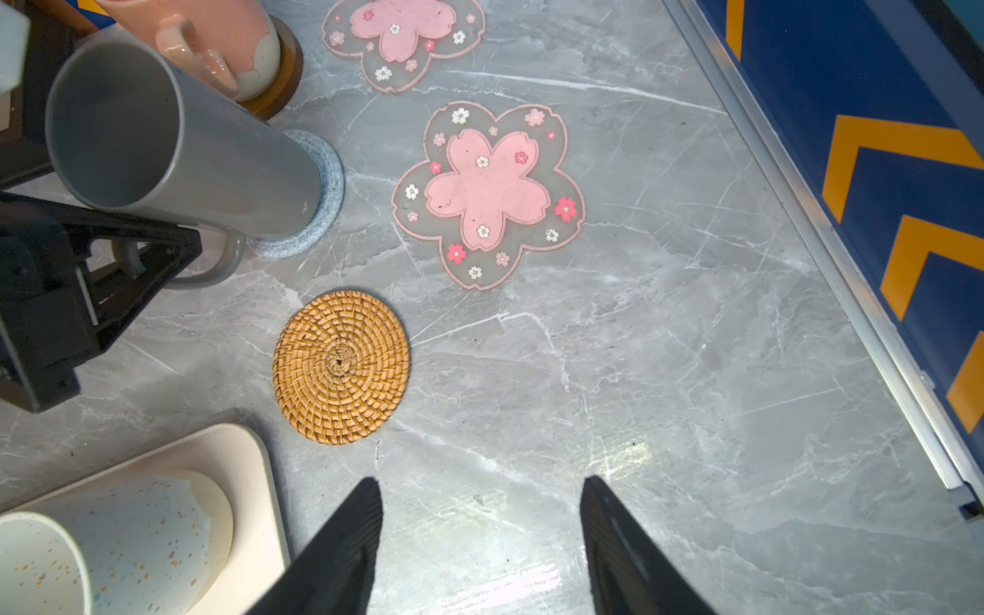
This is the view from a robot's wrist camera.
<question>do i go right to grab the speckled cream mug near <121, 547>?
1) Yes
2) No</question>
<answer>2)</answer>
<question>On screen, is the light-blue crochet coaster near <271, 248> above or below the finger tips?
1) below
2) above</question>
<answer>2)</answer>
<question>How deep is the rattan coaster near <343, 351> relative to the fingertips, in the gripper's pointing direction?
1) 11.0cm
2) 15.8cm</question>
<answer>2)</answer>
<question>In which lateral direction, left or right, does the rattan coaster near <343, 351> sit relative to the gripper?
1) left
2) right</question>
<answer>1)</answer>
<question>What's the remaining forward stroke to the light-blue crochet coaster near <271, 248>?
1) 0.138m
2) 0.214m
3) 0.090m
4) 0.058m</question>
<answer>2)</answer>
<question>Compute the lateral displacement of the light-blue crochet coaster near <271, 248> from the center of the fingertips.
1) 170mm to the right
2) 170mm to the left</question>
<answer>2)</answer>
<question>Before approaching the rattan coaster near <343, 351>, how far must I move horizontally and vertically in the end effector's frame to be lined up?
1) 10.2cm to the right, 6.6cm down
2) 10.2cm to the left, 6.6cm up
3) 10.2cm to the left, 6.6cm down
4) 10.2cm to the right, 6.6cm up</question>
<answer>3)</answer>
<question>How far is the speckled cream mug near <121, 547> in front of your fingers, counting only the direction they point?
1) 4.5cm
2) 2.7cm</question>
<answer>1)</answer>
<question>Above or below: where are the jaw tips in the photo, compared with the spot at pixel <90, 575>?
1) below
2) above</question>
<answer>2)</answer>
